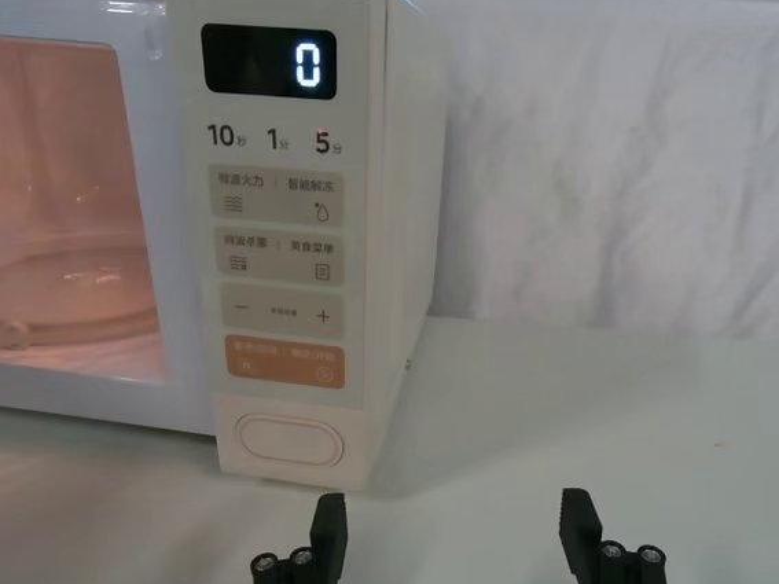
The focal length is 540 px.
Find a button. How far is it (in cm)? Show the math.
Position in the image: (271, 437)
Edges: (238, 433), (343, 448)
Size in pixels = sqrt((343 - 238)^2 + (448 - 433)^2) = 106 px
Real size: about 5.5 cm
Distance = focal length * real size / size in pixels = 540 * 5.5 / 106 = 28.0 cm
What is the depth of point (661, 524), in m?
0.300
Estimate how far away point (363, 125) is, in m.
0.211
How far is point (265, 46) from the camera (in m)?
0.202
